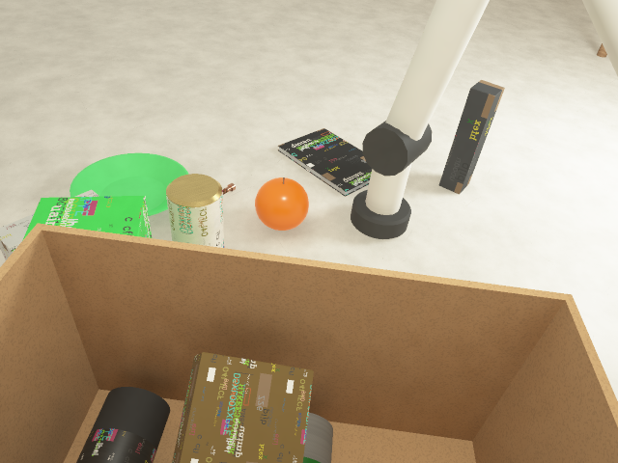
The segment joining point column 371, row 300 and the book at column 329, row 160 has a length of 519 mm.
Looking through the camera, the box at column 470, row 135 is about 763 mm away.
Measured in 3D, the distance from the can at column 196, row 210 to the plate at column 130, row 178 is 273 mm.
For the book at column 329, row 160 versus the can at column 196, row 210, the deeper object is the book.
